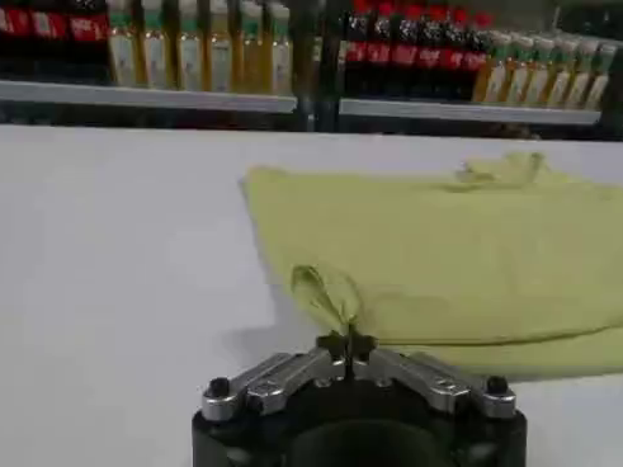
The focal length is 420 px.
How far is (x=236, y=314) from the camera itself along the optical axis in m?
0.27

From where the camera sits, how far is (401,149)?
0.60 meters

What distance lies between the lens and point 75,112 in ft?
3.85

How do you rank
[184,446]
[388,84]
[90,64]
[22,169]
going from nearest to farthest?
[184,446] < [22,169] < [90,64] < [388,84]

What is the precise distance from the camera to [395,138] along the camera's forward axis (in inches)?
25.30

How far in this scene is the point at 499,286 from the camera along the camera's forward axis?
0.29 m

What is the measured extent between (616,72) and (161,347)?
5.127 ft

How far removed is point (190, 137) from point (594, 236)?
47.3 centimetres

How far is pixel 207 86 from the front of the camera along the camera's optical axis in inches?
40.95

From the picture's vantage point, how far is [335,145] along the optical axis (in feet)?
1.93

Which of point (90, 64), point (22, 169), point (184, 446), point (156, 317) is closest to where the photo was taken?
point (184, 446)

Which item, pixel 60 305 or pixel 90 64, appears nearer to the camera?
pixel 60 305

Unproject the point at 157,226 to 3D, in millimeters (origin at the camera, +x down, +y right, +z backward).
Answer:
(-6, -128, -352)

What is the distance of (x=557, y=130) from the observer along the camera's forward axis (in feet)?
4.85

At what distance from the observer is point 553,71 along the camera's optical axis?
4.033ft

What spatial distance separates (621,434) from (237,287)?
239mm

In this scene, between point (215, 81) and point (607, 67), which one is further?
point (607, 67)

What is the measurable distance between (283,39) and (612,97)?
3.421ft

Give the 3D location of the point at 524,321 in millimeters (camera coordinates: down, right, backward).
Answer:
(55, 134, -258)

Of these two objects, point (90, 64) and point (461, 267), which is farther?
point (90, 64)

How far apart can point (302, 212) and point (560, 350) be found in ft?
0.73

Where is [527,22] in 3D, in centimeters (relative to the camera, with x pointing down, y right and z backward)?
(-76.1, 77.9, -149.3)

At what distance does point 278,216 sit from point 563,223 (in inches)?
11.44
